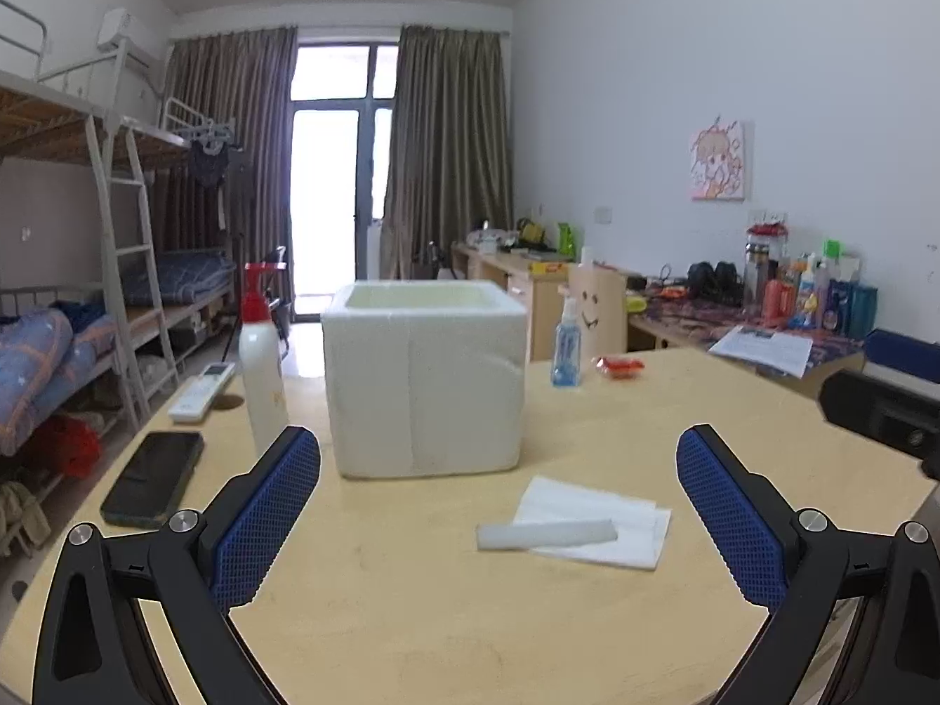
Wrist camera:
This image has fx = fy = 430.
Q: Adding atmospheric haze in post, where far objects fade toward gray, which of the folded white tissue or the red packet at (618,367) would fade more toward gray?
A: the red packet
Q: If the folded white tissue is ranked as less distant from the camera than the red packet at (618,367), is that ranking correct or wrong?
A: correct
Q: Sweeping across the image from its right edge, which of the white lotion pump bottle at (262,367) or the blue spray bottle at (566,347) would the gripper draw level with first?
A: the blue spray bottle
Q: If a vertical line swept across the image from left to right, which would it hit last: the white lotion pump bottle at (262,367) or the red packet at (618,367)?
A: the red packet
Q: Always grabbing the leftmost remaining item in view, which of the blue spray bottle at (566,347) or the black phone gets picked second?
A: the blue spray bottle
